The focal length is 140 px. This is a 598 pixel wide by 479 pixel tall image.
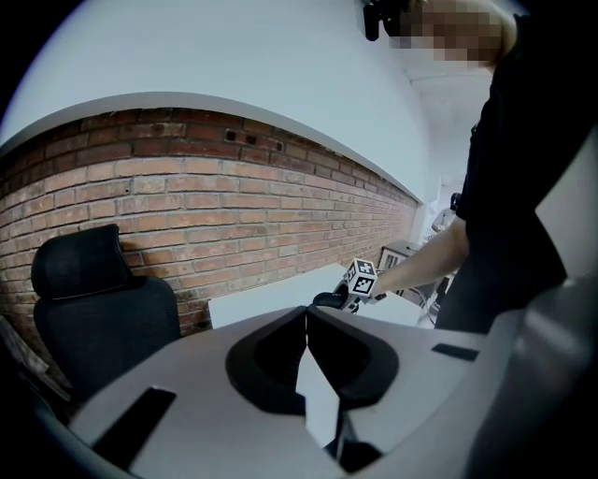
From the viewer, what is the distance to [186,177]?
363 mm

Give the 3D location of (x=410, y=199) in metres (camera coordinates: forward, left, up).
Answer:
(1.858, -1.735, 0.619)

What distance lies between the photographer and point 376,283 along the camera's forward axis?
37.9 cm

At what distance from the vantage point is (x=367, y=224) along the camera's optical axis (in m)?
1.144

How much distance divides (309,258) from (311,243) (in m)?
0.093

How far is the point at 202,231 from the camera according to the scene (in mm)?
444

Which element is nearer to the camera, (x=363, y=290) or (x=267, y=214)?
(x=363, y=290)

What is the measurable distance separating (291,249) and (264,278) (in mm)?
198

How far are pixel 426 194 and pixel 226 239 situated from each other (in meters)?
3.234

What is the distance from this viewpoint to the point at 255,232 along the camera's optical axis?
1.873 feet

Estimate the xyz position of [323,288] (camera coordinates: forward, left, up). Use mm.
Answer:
(702, -120, -257)

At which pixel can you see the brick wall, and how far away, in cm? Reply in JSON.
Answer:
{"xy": [234, 214], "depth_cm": 49.9}

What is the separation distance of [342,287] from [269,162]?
55.5cm

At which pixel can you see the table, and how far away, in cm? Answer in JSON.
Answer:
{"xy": [267, 297], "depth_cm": 58.9}

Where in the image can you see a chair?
(93, 310)

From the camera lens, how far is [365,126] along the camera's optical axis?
58.7cm

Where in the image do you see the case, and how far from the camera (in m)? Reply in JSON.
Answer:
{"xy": [328, 299], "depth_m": 0.438}

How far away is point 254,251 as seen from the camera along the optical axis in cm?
59.3

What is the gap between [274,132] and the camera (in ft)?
1.588

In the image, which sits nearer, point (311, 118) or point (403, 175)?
point (311, 118)

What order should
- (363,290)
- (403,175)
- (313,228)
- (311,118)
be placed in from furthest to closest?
(403,175) → (313,228) → (311,118) → (363,290)
